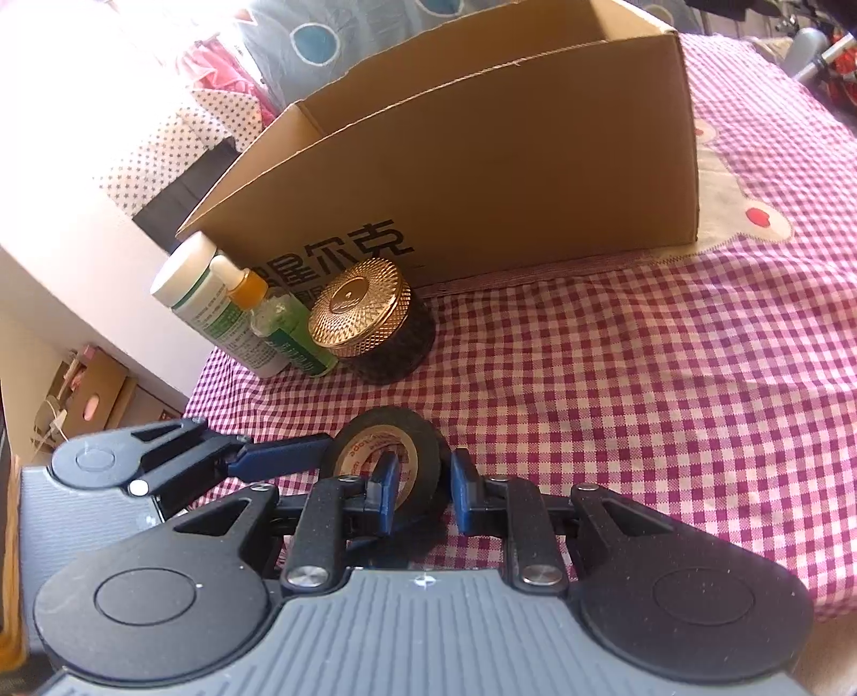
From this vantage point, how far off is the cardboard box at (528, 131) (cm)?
13.4 centimeters
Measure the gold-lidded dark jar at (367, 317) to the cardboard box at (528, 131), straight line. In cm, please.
10.6 centimeters
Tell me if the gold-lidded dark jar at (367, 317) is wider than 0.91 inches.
yes
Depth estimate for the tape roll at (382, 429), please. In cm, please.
15.1 centimeters
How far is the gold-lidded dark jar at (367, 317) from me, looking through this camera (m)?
0.179 meters
